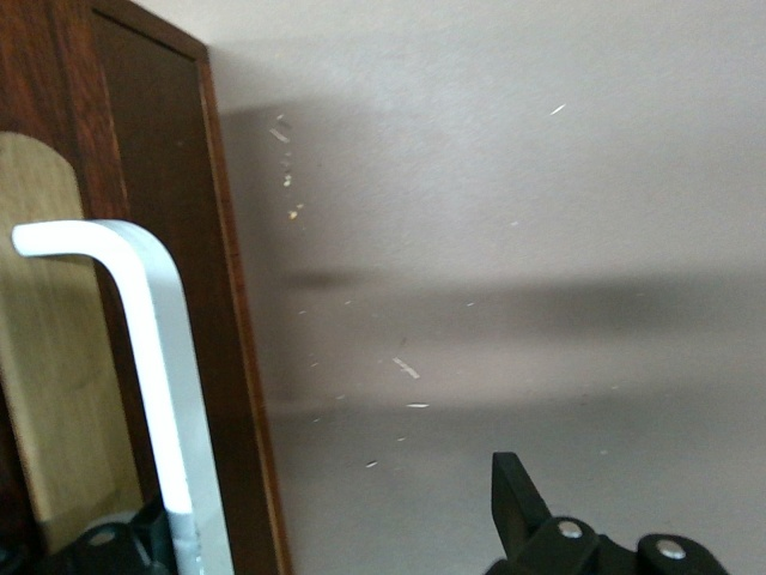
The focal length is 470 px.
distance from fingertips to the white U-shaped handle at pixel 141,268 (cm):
9.9
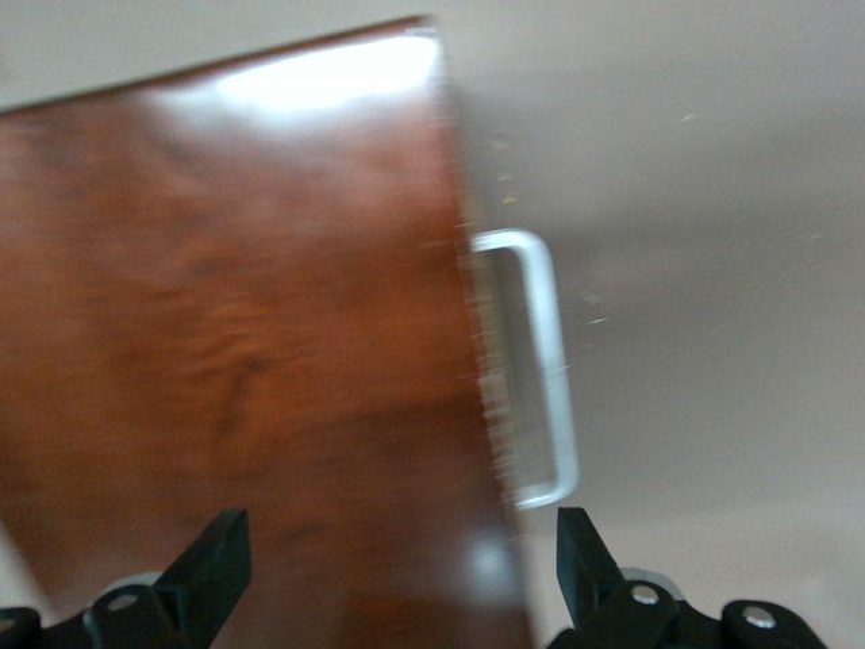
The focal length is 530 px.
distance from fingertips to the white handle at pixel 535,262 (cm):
29.7
